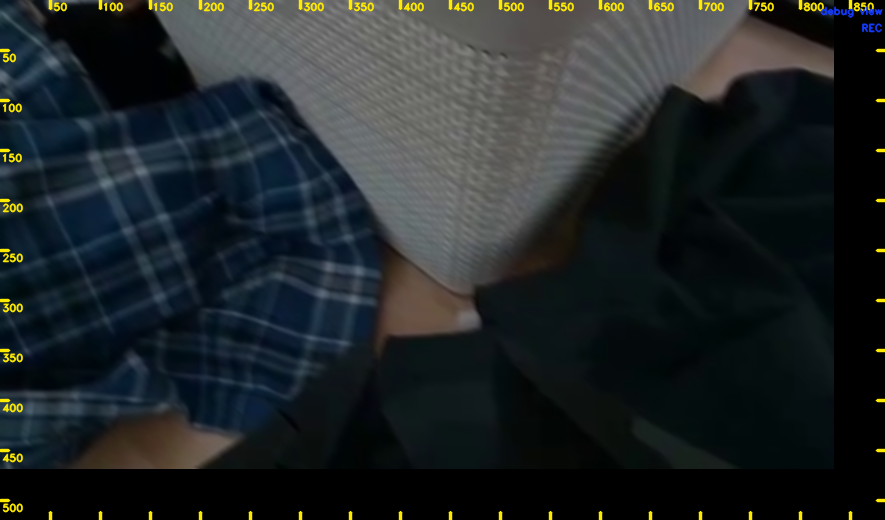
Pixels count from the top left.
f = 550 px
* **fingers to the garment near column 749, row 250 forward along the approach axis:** 116 millimeters
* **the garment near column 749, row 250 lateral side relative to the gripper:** right
